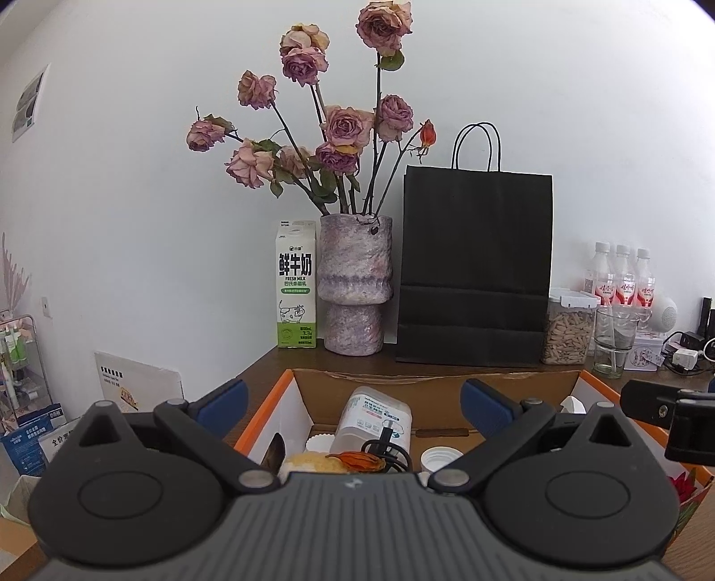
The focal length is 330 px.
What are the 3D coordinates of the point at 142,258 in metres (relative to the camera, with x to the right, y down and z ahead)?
(-0.581, -0.112, 0.779)

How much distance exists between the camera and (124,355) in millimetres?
858

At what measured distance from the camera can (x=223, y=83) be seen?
2.134ft

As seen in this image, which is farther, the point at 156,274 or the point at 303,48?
the point at 156,274

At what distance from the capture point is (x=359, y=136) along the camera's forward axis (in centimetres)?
43.9

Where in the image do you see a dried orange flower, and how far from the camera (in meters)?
(357, 460), 0.210 meters

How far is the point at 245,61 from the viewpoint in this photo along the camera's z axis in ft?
2.07

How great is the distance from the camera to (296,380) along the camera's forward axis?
337 millimetres

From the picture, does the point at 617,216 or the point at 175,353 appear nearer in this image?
the point at 617,216

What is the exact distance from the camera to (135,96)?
2.297 ft

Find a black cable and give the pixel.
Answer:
(388, 446)

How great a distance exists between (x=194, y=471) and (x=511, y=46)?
0.84 meters

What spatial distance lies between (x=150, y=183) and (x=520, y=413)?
947mm

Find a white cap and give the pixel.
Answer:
(440,458)

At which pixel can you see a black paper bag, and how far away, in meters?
[475, 268], 0.522 meters

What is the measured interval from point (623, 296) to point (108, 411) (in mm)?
765

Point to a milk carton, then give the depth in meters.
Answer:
(296, 286), 0.599 meters

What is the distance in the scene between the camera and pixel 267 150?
472mm

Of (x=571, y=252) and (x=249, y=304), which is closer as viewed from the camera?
(x=571, y=252)

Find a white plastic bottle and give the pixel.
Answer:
(376, 420)

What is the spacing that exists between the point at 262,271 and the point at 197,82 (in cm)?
54.2

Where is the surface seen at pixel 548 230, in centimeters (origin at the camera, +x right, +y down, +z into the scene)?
(31.5, -11.1, 47.3)

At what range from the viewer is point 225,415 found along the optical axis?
0.12 meters
